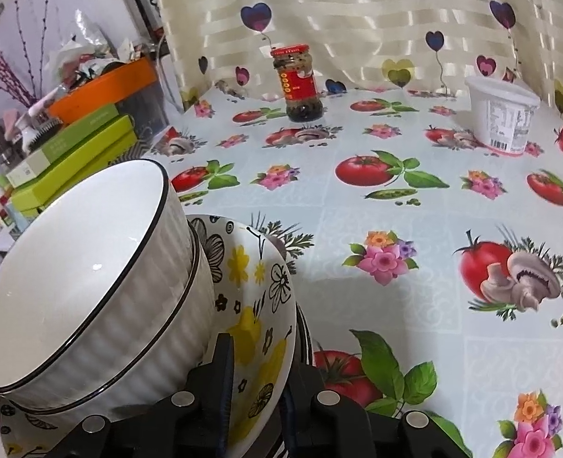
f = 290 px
Of point (257,131) and the tabletop at (417,286), the more distant from the viewpoint is point (257,131).
The straight-line distance between the tabletop at (417,286) and point (286,348) is 143 mm.
The photo places point (4,300) at a depth of 98 mm.
